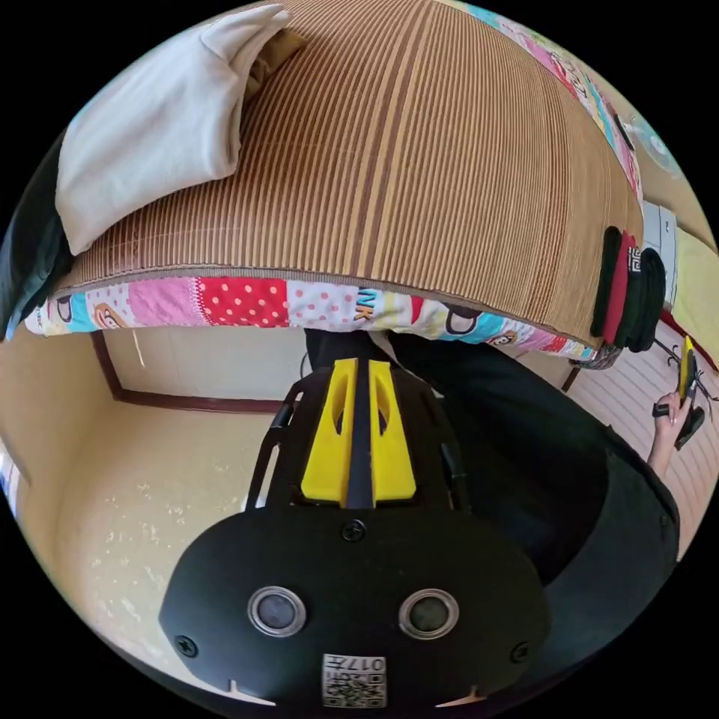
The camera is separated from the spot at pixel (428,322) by 17 inches.
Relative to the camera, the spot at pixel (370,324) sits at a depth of 17 inches.
